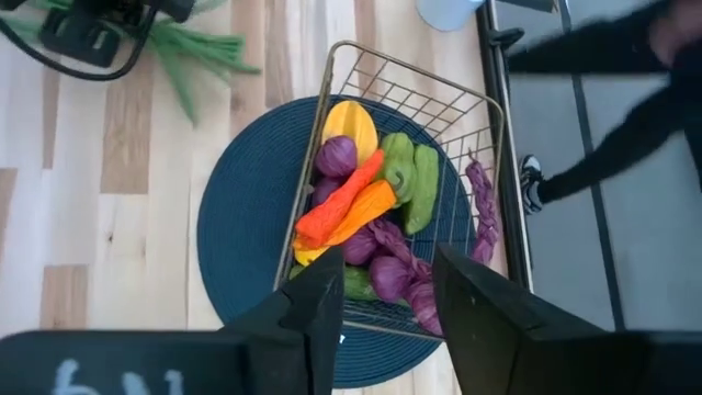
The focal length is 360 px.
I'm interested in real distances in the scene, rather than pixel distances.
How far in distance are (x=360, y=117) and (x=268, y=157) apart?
126 millimetres

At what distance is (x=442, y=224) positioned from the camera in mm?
518

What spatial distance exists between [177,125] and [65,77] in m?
0.12

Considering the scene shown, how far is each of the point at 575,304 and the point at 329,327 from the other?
6.411ft

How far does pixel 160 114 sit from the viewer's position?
417mm

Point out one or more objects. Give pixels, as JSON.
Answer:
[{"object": "basket", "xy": [461, 122]}]

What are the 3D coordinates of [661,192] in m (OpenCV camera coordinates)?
(1.768, -0.043, 2.024)

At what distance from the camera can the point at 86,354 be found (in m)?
0.03

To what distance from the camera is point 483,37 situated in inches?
23.73

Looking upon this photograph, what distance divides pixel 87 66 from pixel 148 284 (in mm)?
256

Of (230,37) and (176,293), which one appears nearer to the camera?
(176,293)

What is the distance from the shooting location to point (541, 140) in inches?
70.43

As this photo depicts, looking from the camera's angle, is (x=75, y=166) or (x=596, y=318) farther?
(x=596, y=318)

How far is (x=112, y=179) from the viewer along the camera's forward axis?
38.9 centimetres

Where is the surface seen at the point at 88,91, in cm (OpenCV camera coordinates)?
(-30.1, -12.2, 39.5)

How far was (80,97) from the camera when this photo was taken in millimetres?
392

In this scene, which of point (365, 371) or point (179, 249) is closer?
point (179, 249)

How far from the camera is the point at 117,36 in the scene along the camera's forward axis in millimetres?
333
